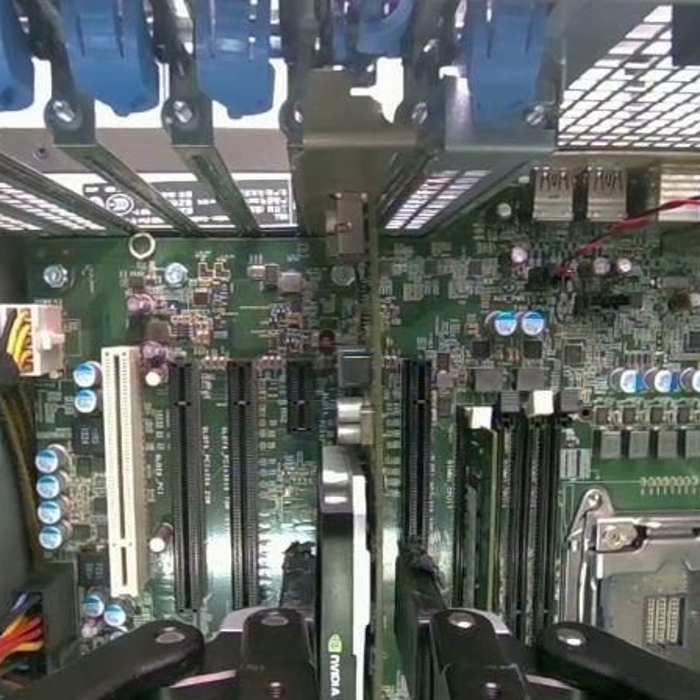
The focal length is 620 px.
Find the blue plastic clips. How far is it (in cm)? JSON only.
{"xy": [228, 46], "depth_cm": 9.1}
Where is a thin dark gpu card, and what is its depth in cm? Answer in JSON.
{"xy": [347, 600], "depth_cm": 14.6}
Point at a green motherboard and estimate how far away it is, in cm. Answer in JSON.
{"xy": [580, 311], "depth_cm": 21.9}
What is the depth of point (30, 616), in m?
0.198
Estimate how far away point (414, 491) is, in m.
0.222
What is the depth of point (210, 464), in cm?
22.1
